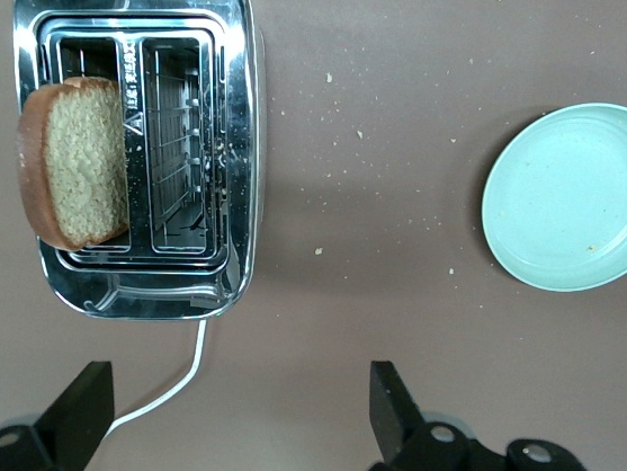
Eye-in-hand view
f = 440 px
(1) If I rotate the picture 270 degrees clockwise, is the gripper below or above the toaster?
Solution: above
(2) Would a gripper entering from the left border of the photo reach the pale mint-green plate seen at x=555, y=192 sooner than one entering from the right border?
Solution: no
